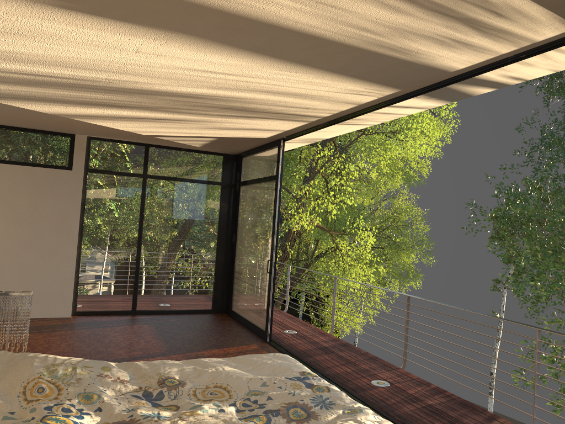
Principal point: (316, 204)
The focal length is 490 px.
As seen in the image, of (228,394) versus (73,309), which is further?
(73,309)

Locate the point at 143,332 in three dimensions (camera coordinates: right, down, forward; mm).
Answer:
(-2136, 1571, 6020)

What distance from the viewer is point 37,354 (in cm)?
255

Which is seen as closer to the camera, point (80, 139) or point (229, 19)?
point (229, 19)

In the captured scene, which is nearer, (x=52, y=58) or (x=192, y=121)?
(x=52, y=58)

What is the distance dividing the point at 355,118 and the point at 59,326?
4.45 m

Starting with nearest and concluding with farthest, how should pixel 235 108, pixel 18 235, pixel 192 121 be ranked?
pixel 235 108, pixel 192 121, pixel 18 235

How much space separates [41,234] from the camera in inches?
253

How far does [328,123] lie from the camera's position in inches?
193

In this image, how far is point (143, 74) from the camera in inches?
103

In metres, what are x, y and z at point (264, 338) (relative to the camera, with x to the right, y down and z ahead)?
(-0.65, 1.64, 6.01)

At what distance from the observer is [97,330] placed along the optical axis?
592cm

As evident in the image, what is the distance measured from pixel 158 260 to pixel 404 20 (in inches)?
236

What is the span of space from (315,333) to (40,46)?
5.23 metres

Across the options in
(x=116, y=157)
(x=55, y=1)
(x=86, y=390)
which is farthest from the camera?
(x=116, y=157)

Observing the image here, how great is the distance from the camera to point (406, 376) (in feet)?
15.9

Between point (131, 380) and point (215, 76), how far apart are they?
66.2 inches

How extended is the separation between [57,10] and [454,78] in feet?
7.86

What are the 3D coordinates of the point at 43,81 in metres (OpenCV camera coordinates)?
(-1.46, -0.66, 2.61)

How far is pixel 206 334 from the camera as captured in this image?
6126 mm

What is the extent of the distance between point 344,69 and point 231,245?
17.2 feet

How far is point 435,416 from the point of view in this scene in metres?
3.83

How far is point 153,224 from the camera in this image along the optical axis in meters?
7.16
